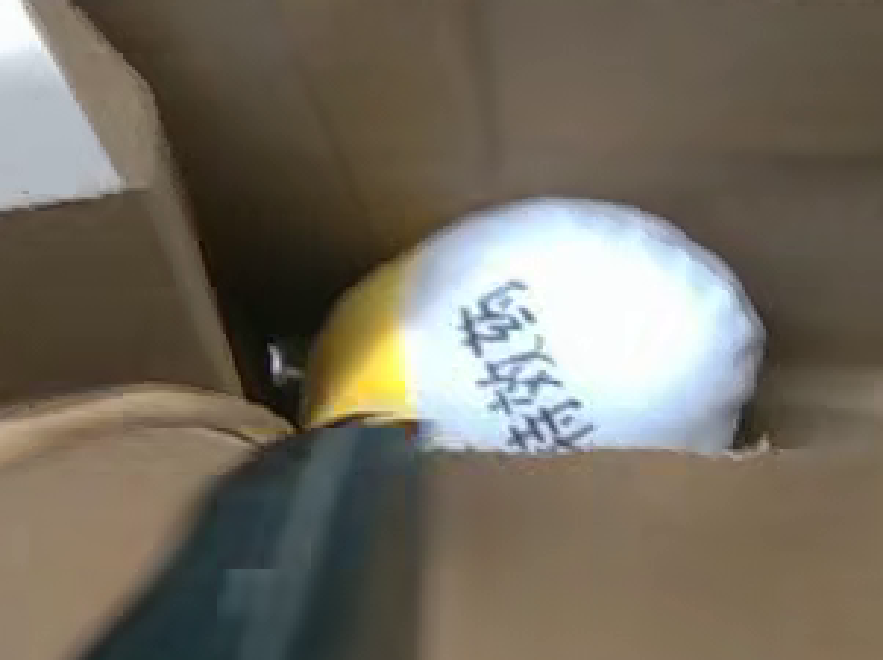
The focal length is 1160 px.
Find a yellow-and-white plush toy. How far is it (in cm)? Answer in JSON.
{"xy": [538, 350], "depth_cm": 20.7}
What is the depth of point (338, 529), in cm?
7.2
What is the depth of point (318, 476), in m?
0.08
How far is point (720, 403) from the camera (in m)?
0.22
